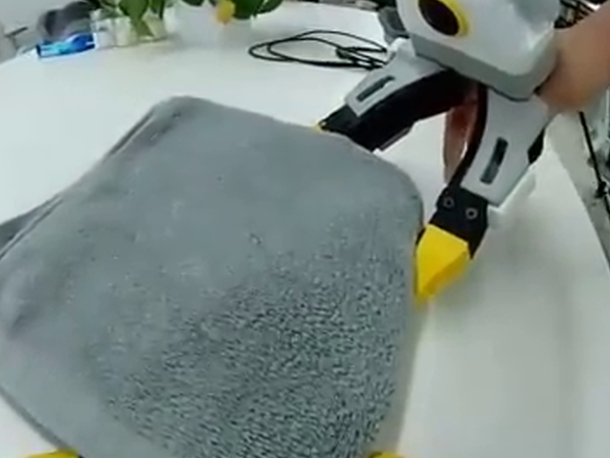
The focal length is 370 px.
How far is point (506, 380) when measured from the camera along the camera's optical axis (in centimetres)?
15.1

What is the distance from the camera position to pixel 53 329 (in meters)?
0.106

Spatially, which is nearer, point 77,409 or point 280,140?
point 77,409

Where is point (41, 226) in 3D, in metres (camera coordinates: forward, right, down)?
(0.136, -0.116, -0.005)

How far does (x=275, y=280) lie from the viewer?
0.434 feet

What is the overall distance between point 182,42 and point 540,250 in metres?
0.660

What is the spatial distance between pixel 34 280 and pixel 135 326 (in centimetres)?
5.1

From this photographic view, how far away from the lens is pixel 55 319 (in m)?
0.108

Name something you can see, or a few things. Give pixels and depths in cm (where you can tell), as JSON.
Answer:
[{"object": "black cable", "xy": [322, 49]}, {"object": "grey towel", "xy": [208, 315], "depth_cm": 11.8}]

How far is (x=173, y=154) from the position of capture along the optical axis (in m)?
0.178

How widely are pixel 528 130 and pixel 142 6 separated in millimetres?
603

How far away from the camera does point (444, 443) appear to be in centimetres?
12.5

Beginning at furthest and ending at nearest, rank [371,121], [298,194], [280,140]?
1. [371,121]
2. [280,140]
3. [298,194]

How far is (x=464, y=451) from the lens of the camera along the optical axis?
0.402 feet

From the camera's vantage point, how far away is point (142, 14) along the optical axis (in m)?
0.521

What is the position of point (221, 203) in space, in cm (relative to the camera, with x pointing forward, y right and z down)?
(15.8, -3.6, -1.1)

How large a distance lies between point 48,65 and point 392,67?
705 millimetres

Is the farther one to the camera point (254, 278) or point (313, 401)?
point (254, 278)
